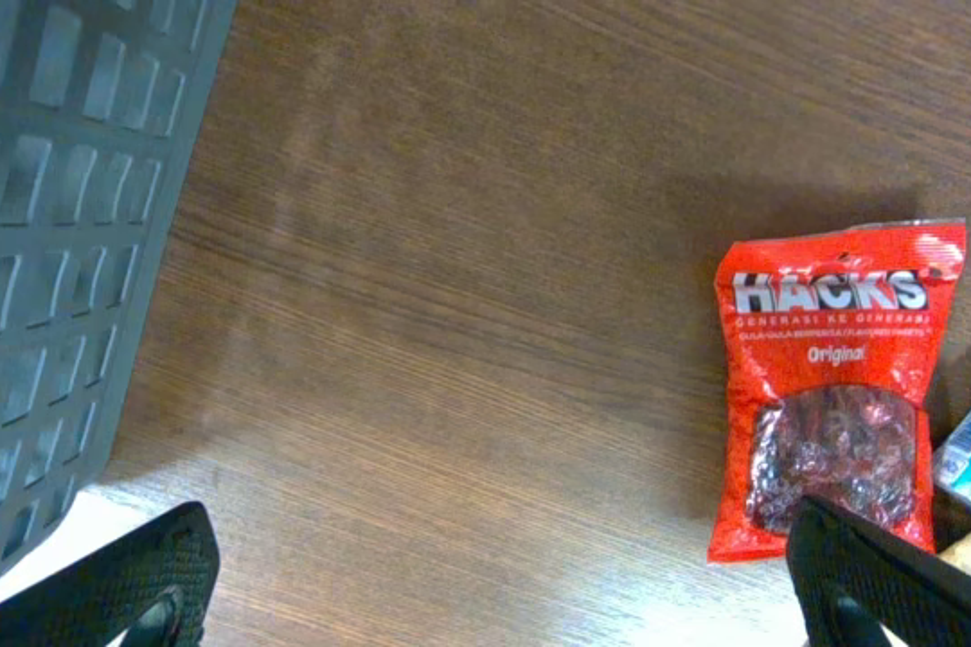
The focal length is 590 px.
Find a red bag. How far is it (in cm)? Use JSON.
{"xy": [835, 299], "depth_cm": 26.3}
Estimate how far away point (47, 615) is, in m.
0.061
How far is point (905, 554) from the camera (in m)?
0.072
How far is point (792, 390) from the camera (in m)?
0.265
